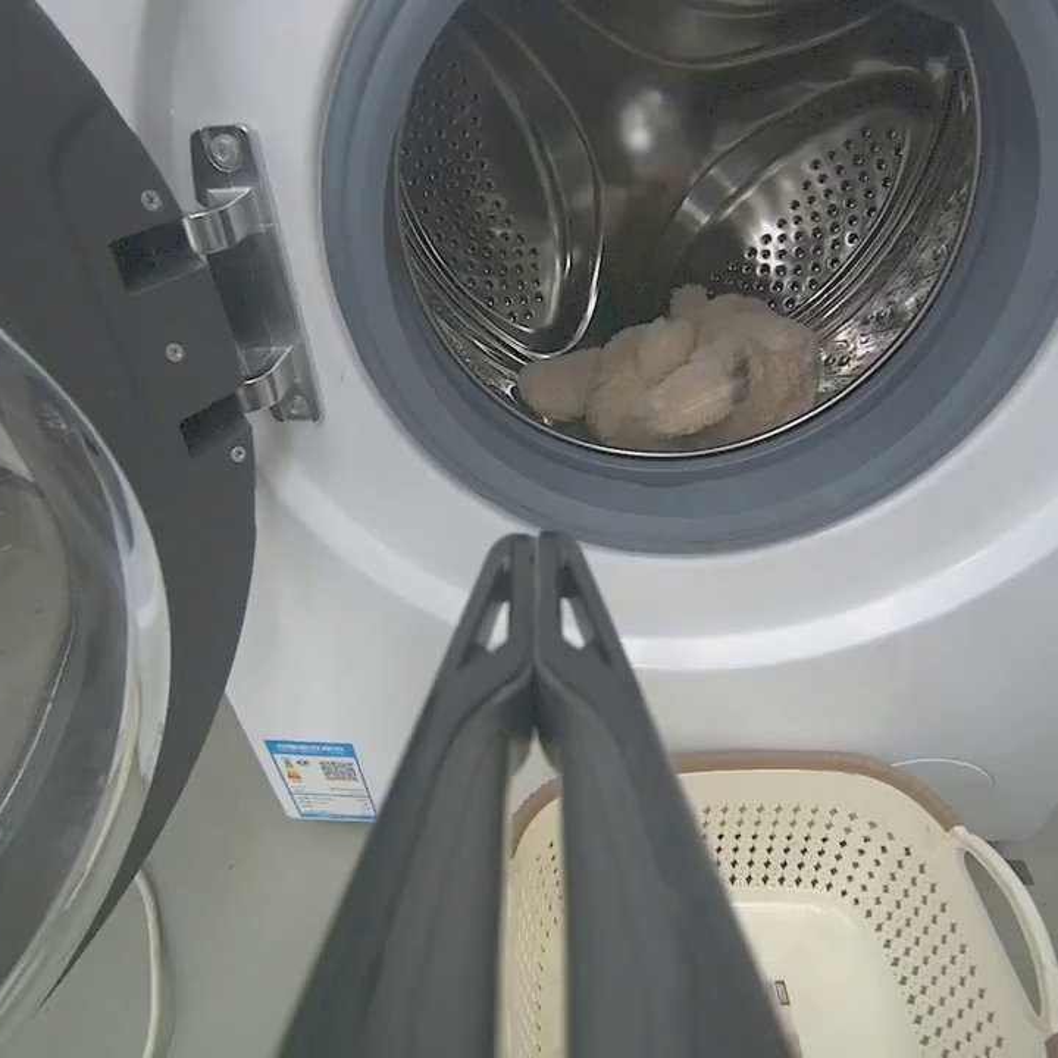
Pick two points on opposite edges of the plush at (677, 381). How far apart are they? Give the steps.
Physical size ≈ 18.1 cm
Edge pixels: (587, 427), (796, 323)
Apparent size = sqrt((796 - 587)^2 + (427 - 323)^2) = 233 px
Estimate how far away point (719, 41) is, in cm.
56.6
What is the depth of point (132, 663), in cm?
22.6
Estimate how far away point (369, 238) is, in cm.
32.4
